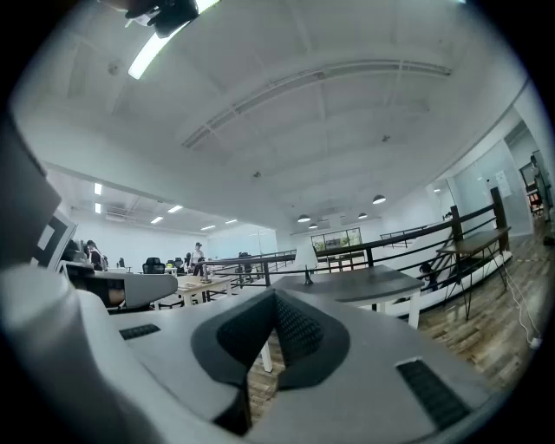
d_depth(point (x=326, y=169), point (x=343, y=132)) (feet): 4.6
d_depth(point (x=233, y=157), point (x=290, y=119)) (feet): 2.8
range point (x=368, y=123) to point (x=343, y=132) (feet): 2.2
point (x=386, y=127) z-depth (feet): 7.5
distance from camera to point (x=368, y=123) (feet): 7.5
point (x=309, y=115) depth (from camera) (feet): 7.2
